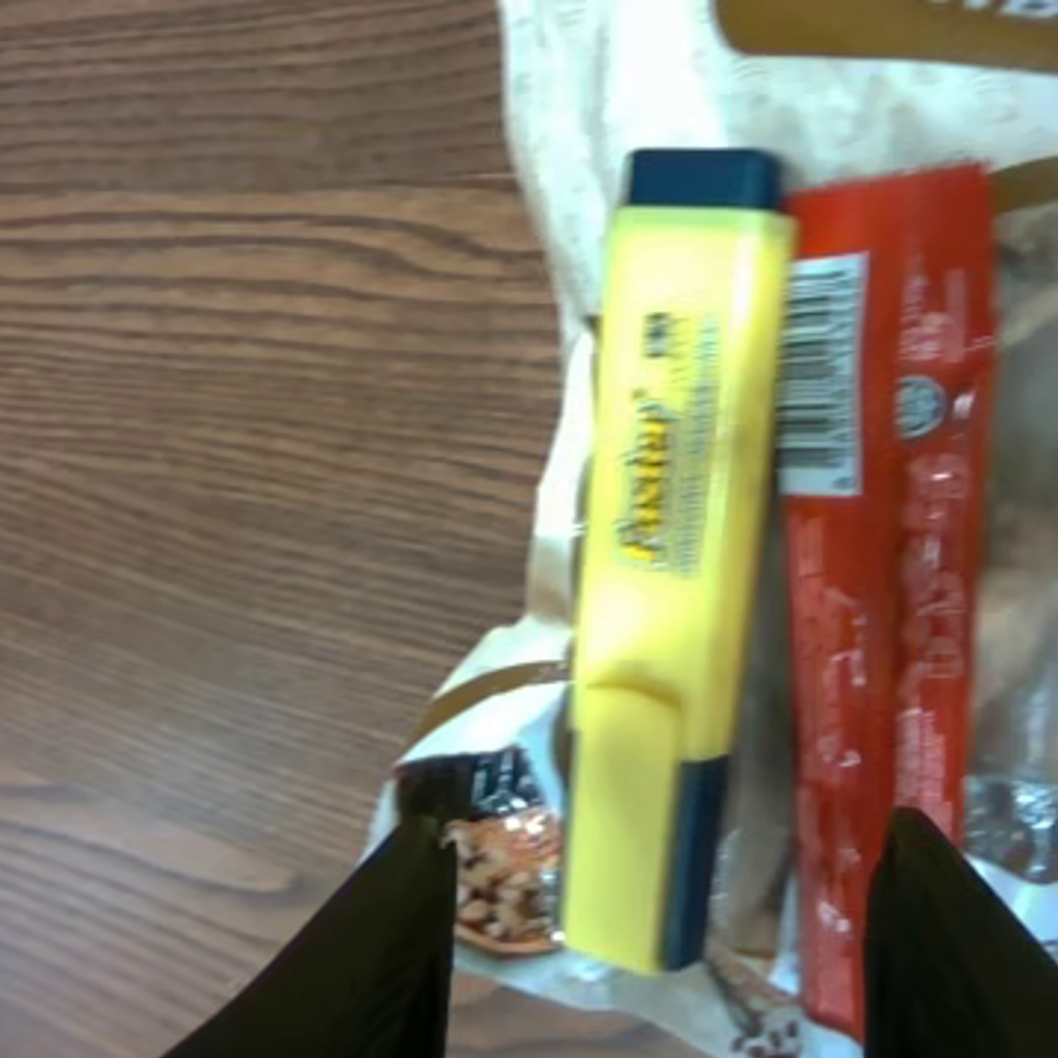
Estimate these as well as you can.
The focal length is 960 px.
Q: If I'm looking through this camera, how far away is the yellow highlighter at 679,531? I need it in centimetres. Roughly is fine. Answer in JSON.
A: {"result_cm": 13}
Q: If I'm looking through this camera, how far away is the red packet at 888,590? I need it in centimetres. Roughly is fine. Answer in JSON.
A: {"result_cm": 13}
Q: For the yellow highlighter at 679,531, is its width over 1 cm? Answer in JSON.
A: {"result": true}
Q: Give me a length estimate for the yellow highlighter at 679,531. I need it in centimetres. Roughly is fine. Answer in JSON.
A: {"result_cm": 12}
